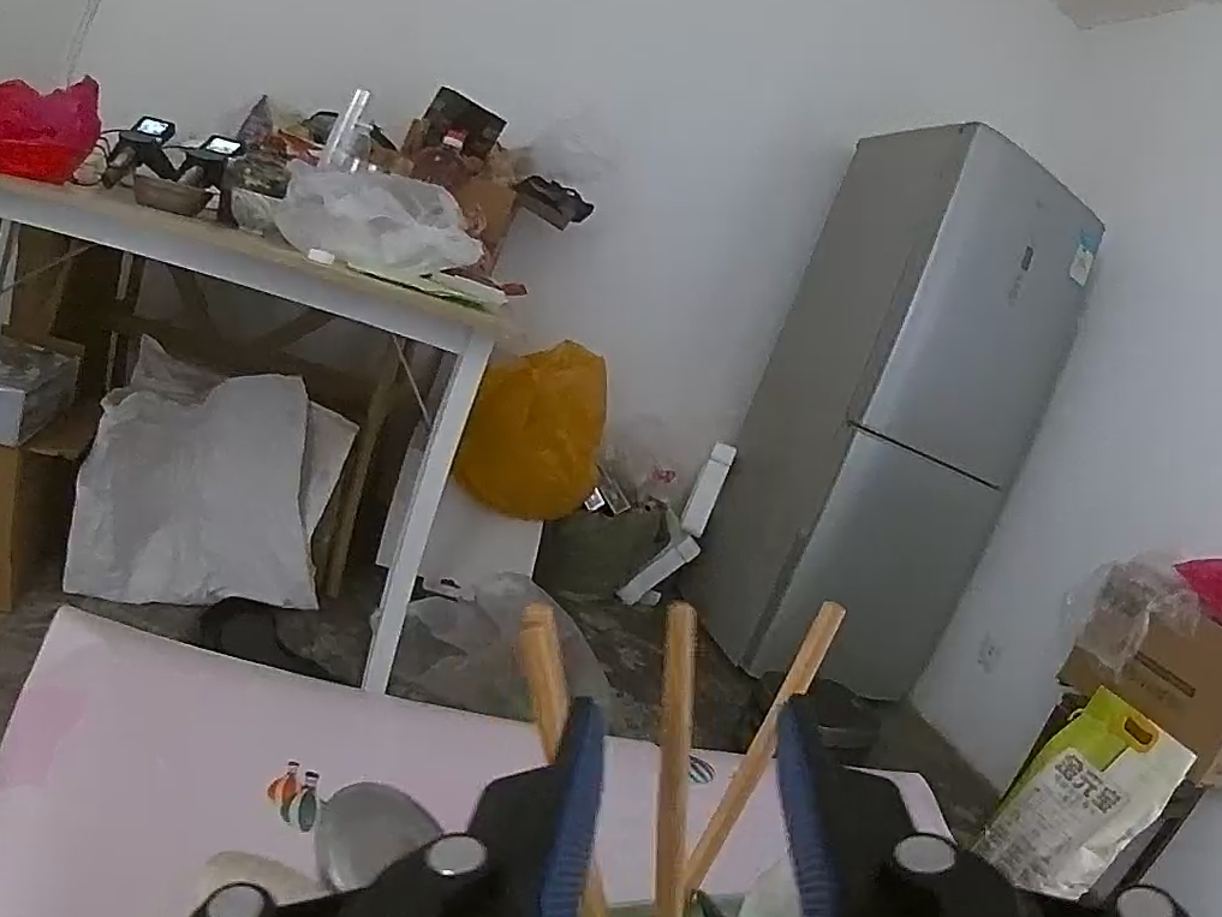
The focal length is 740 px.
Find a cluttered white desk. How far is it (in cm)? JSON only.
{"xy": [185, 243], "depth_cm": 66.6}
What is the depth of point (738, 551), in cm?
214.9
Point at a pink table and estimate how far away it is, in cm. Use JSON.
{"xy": [125, 736], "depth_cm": 31.9}
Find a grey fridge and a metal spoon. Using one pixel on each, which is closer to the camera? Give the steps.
Grey fridge: pixel (918, 399), depth ≈ 183.5 cm
Metal spoon: pixel (377, 832), depth ≈ 19.8 cm
Comparison: 19.8 < 183.5
Closer to the camera: metal spoon
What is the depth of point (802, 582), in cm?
191.8
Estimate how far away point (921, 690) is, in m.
2.243
